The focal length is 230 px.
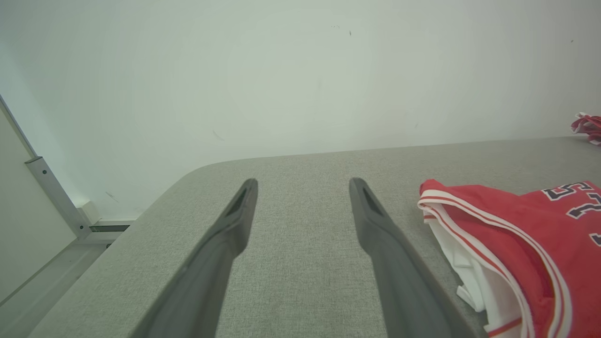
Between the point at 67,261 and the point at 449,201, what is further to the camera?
the point at 67,261

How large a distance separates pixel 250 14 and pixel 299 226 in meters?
0.559

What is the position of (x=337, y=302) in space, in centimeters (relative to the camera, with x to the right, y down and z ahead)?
(3.3, 11.7, 21.4)

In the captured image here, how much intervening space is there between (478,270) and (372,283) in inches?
3.77

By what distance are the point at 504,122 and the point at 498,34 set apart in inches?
9.50

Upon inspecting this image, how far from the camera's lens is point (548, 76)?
1.897 ft

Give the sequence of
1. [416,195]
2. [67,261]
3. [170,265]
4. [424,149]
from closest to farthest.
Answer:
[170,265]
[416,195]
[424,149]
[67,261]

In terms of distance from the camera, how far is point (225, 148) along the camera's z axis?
71.9cm

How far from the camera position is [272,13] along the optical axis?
0.555 m

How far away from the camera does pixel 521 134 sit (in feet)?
2.140

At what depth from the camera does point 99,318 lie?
0.221 metres

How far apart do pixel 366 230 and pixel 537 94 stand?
852 millimetres

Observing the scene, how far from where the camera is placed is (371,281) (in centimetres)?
22.5

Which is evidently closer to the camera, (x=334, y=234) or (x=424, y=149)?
(x=334, y=234)

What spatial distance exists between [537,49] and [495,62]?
113 millimetres

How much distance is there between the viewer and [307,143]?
700mm

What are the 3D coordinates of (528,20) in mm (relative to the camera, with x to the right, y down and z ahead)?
(562, -396, 526)

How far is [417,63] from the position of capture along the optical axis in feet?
1.927

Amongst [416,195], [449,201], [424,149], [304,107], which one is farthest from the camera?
[304,107]

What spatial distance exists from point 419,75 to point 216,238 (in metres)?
0.692

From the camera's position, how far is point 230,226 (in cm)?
8.0

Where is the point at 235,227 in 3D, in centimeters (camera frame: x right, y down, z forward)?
(-2.4, 1.7, 8.1)

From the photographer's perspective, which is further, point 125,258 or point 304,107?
point 304,107
